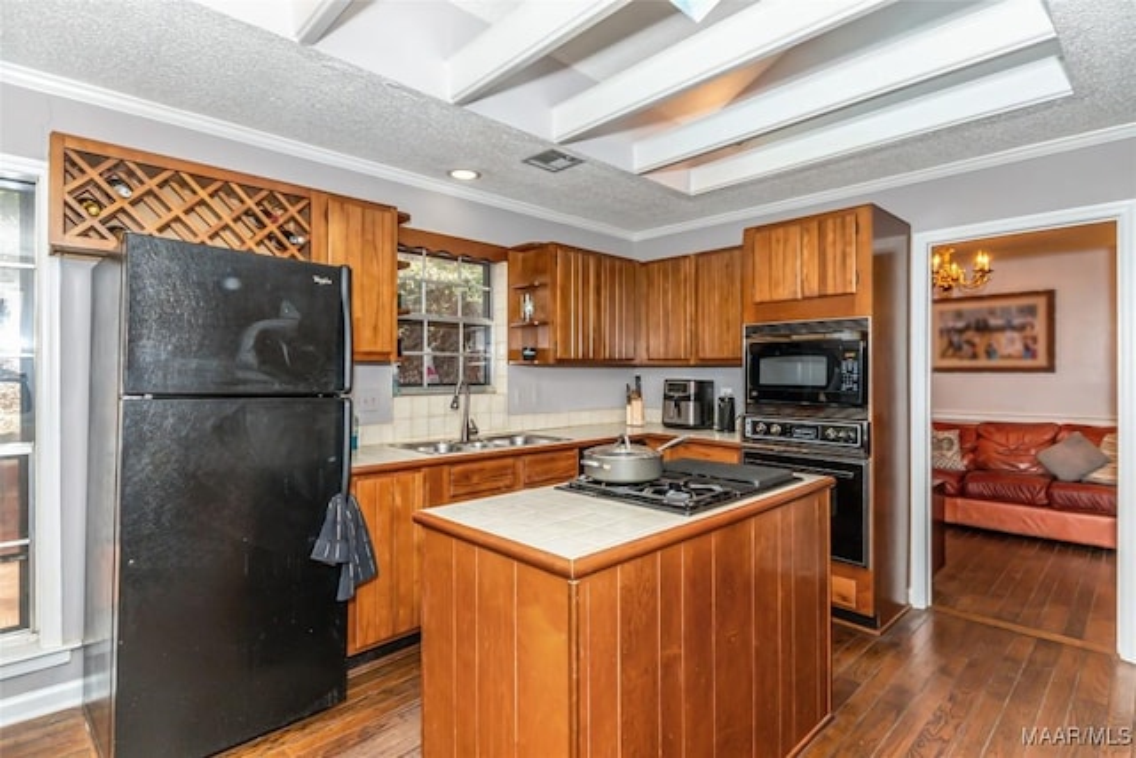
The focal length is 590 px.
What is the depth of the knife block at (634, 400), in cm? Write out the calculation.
Endpoints: (635, 375), (635, 426)
Actual span: about 41.3 cm
Span in pixels = 426 - 375 = 51 px
Depth = focal length * actual span / span in pixels = 590 * 41.3 / 51 = 477.8 cm
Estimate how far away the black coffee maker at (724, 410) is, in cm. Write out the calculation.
Endpoints: (726, 388), (726, 432)
Actual span: about 32.2 cm
Span in pixels = 432 - 388 = 44 px
Depth = focal length * actual span / span in pixels = 590 * 32.2 / 44 = 431.8 cm
